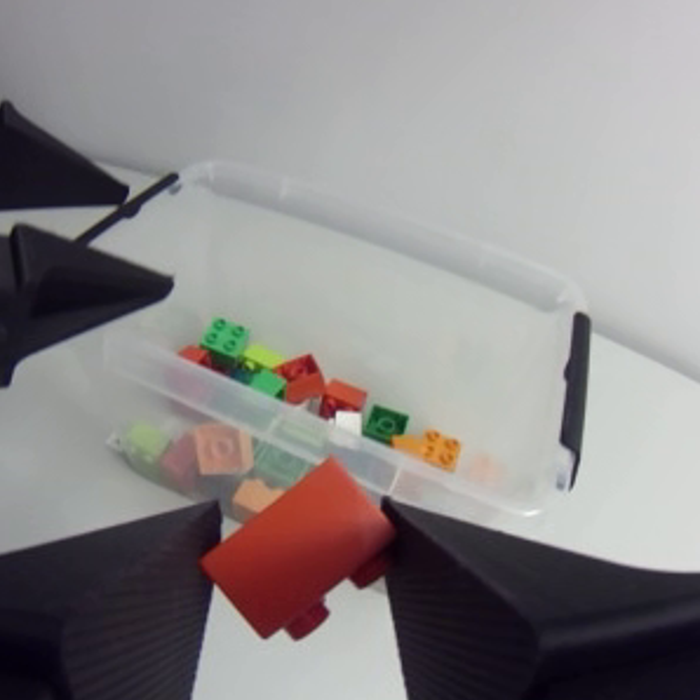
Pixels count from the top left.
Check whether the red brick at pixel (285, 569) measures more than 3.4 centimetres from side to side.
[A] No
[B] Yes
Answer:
A
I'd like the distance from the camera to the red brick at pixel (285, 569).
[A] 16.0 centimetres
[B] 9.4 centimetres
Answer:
B
